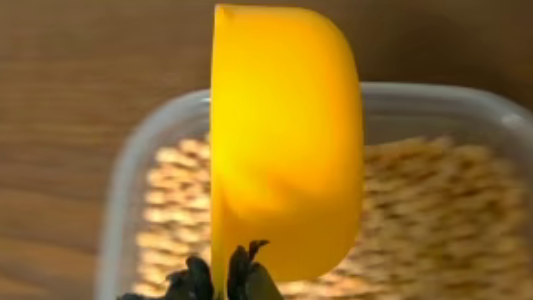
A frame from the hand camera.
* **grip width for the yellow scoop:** 3 cm
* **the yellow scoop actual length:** 6 cm
